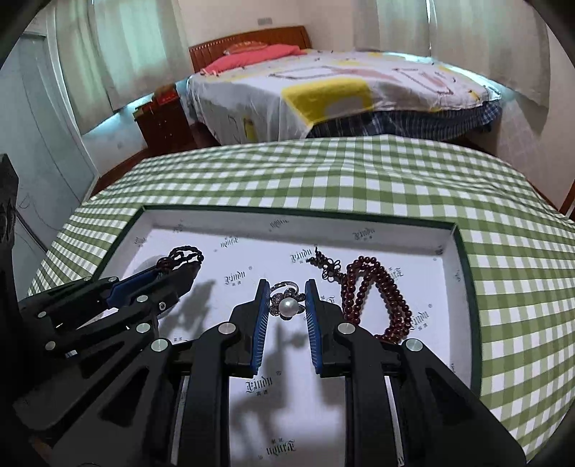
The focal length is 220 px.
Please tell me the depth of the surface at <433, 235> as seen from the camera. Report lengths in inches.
5.9 inches

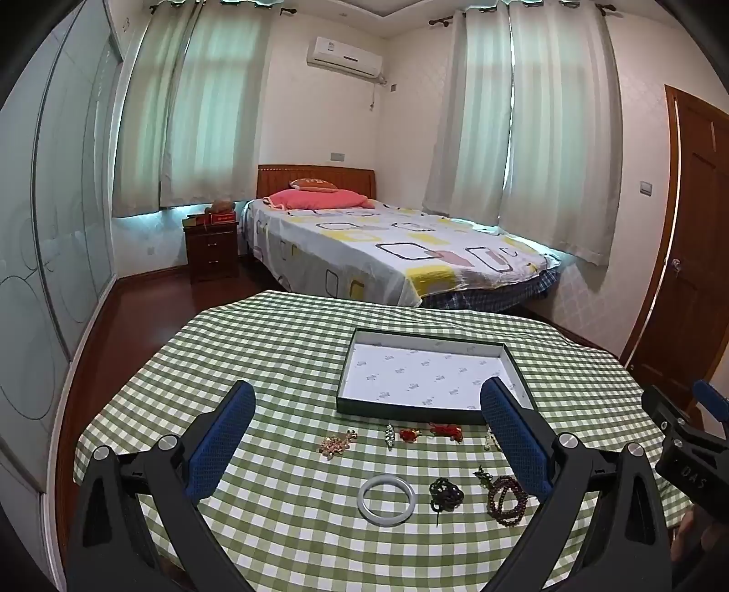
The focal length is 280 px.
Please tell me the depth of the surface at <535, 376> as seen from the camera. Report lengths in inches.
20.1 inches

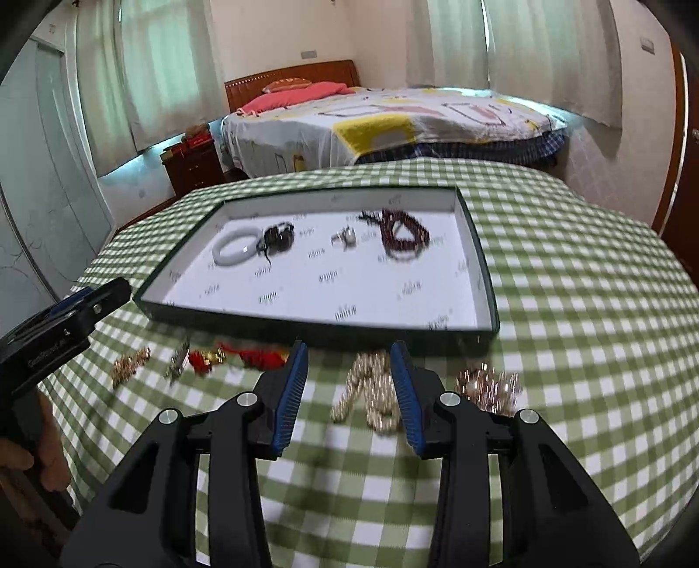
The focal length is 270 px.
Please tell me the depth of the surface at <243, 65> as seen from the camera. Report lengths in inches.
68.2 inches

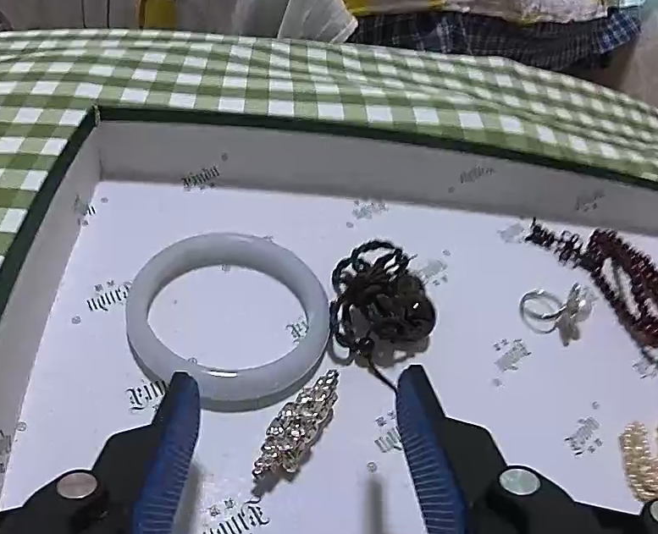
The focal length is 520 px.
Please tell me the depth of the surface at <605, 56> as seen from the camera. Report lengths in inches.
56.4 inches

